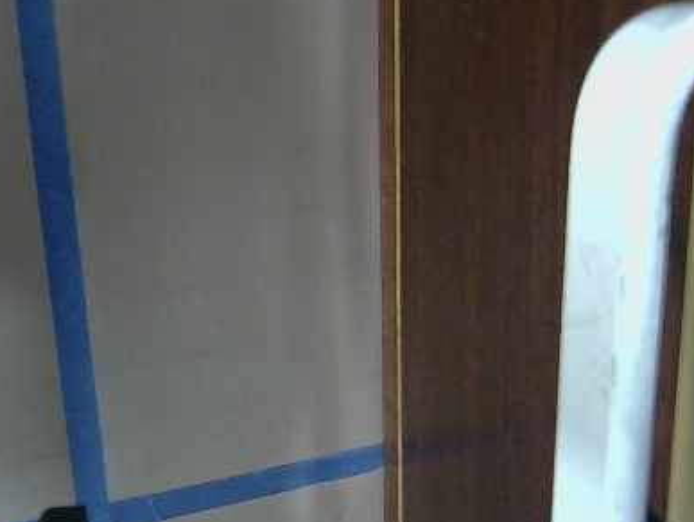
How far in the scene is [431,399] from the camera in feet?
0.85

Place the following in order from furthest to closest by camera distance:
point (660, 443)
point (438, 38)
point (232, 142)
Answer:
point (232, 142) > point (438, 38) > point (660, 443)

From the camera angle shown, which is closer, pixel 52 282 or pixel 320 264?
pixel 52 282

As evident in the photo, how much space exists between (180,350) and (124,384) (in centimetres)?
2.0

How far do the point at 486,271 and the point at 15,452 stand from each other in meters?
0.15

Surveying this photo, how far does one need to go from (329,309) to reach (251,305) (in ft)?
0.09

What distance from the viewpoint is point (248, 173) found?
254 mm

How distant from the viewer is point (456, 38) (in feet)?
0.71

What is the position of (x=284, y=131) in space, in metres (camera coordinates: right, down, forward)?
(-0.019, -0.040, 0.256)

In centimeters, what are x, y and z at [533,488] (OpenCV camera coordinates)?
(4.7, 5.8, 22.1)

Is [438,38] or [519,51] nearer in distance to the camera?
[519,51]

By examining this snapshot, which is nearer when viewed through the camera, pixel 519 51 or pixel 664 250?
pixel 664 250

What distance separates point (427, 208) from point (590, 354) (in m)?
0.12

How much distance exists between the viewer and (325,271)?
273 millimetres

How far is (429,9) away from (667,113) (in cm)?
11.6

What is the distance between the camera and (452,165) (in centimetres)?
22.9

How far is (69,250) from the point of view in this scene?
0.776ft

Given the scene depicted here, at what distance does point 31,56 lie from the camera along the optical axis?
0.722ft

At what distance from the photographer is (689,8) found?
125mm

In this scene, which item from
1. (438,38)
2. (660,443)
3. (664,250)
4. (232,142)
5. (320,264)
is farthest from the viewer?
(320,264)

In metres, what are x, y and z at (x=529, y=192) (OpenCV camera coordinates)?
(0.043, -0.016, 0.203)

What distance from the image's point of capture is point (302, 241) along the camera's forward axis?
267 millimetres

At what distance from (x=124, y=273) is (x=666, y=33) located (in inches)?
6.68
